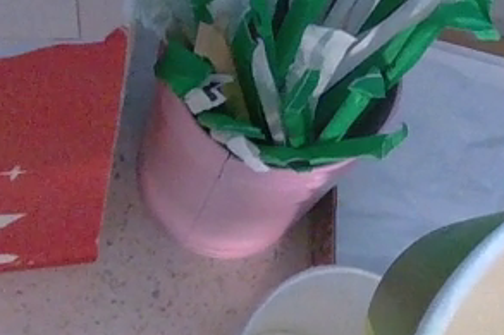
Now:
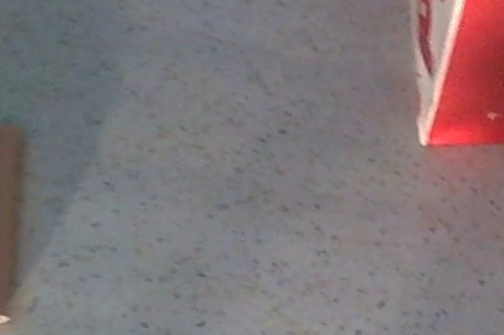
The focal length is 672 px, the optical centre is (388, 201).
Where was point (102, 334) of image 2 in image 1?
out of view
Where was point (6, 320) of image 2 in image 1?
out of view
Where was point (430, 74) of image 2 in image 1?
out of view
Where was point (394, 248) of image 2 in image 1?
out of view
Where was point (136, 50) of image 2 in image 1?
out of view
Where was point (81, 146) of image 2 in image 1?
out of view
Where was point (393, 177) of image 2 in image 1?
out of view
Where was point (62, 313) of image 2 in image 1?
out of view
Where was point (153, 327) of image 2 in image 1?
out of view
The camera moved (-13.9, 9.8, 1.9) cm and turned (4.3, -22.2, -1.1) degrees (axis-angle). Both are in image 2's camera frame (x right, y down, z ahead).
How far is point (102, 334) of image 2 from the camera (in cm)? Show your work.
In image 1: out of view, so can't triangulate
Depth by eye ≈ 33.5 cm
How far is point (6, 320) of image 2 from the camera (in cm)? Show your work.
In image 1: out of view, so can't triangulate
Depth by eye ≈ 33.2 cm
